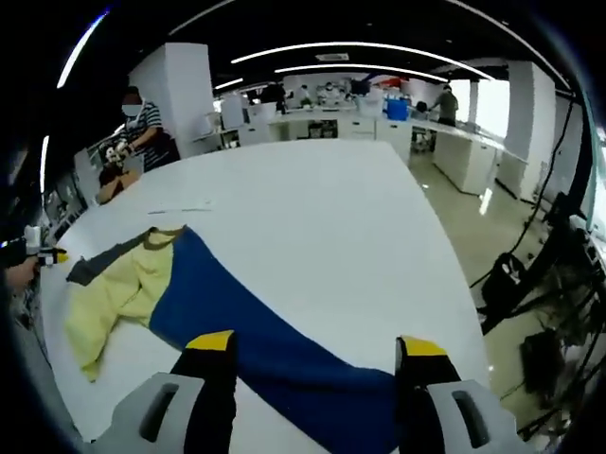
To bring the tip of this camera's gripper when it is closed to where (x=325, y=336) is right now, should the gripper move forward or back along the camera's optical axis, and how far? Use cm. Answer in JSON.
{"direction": "forward", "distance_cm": 5.7}

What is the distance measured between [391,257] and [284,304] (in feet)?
0.51

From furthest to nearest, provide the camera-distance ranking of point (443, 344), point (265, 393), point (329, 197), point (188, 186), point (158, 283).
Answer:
1. point (188, 186)
2. point (329, 197)
3. point (158, 283)
4. point (443, 344)
5. point (265, 393)

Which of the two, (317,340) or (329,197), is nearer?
(317,340)

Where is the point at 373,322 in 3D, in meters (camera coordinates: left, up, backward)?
(-0.064, -0.083, -0.192)

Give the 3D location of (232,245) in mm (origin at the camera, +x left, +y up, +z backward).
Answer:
(128, -4, -303)

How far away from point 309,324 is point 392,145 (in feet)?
7.36

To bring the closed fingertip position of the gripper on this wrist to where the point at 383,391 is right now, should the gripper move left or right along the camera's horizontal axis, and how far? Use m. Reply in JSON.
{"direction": "right", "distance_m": 0.047}

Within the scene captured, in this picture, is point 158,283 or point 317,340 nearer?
point 317,340

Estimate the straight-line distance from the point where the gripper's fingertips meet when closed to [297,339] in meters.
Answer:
0.07

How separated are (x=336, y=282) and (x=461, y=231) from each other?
1849 millimetres

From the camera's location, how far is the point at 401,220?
321 millimetres

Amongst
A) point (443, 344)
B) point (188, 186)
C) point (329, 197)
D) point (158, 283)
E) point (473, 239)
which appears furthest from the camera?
point (473, 239)

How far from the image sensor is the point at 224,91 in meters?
4.18

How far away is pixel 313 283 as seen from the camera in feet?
0.78

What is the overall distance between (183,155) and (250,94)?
3139 mm

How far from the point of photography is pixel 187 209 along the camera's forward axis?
42.4 cm

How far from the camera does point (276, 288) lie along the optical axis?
0.769 ft

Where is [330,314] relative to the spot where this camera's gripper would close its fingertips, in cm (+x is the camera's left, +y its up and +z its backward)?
(-0.8, -2.1, -7.6)

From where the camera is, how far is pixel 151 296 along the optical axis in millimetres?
213

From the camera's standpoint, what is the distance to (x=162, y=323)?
0.18 meters

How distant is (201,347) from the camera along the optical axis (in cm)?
8.2

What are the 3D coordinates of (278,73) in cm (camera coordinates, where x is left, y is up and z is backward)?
(94.5, 477.8, -407.6)

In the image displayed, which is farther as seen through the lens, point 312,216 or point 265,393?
point 312,216

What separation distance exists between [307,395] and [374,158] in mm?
637

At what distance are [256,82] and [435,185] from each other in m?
5.42

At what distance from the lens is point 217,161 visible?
746mm
